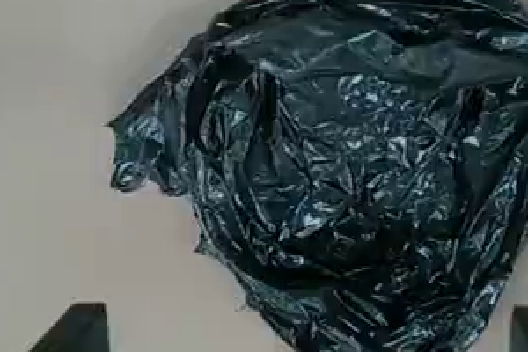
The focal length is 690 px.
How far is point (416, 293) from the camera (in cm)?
62.7
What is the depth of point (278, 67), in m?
0.47
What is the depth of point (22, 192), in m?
0.63
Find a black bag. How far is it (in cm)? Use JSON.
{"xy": [372, 129], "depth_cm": 59.7}
